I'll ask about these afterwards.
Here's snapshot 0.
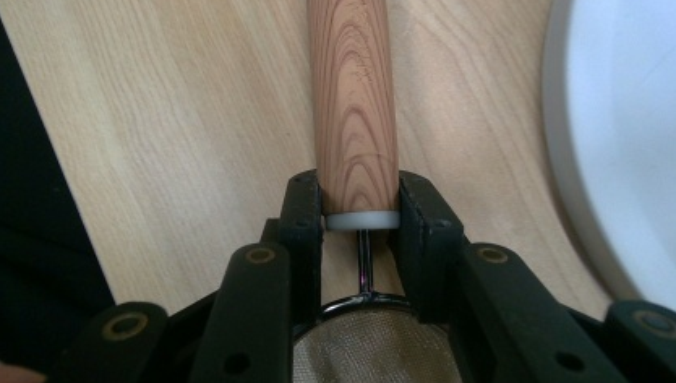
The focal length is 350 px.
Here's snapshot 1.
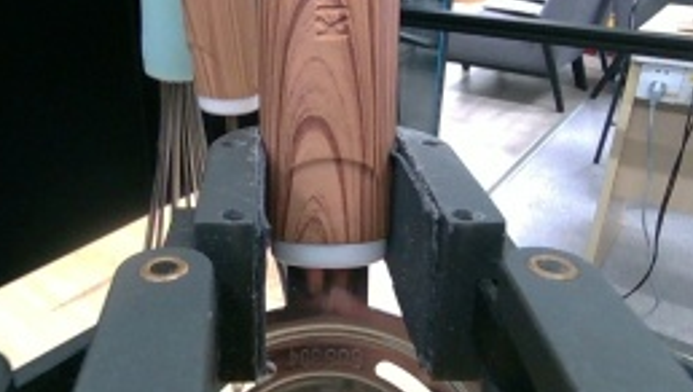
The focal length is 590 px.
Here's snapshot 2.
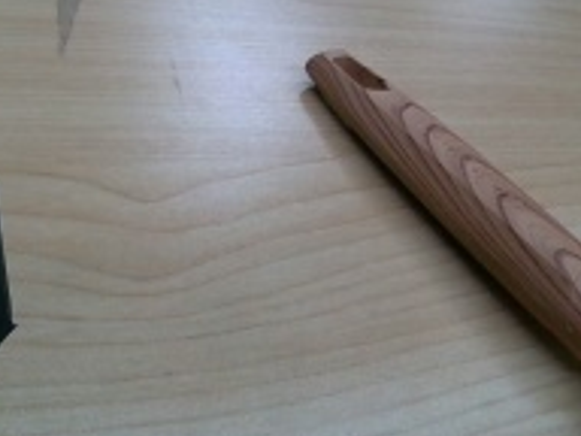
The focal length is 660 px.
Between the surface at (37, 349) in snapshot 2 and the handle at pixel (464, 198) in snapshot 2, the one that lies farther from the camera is the handle at pixel (464, 198) in snapshot 2.
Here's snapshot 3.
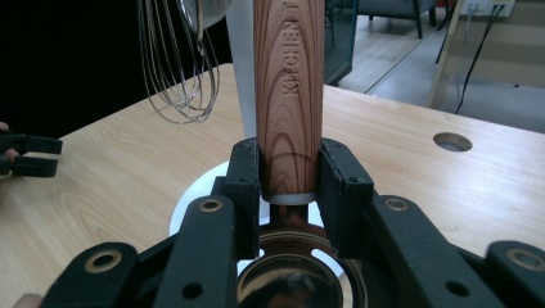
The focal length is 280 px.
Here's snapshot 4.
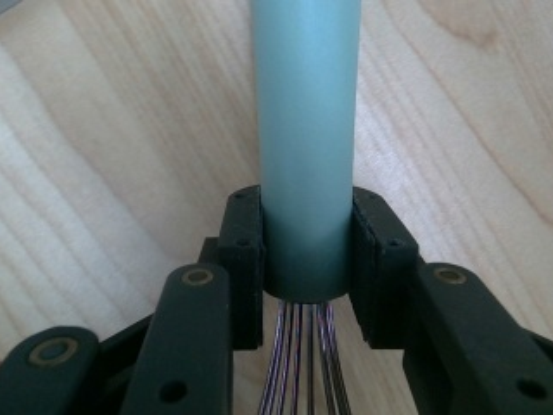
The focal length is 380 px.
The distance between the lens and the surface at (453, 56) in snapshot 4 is 10.1 centimeters.
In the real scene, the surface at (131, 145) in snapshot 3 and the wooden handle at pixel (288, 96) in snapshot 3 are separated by 42.7 centimeters, point to point.
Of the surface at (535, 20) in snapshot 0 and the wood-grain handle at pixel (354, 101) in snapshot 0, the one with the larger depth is the surface at (535, 20) in snapshot 0.
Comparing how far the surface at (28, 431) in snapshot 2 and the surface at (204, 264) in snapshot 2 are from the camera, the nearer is the surface at (28, 431) in snapshot 2.
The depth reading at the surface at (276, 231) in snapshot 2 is 16.9 centimeters.
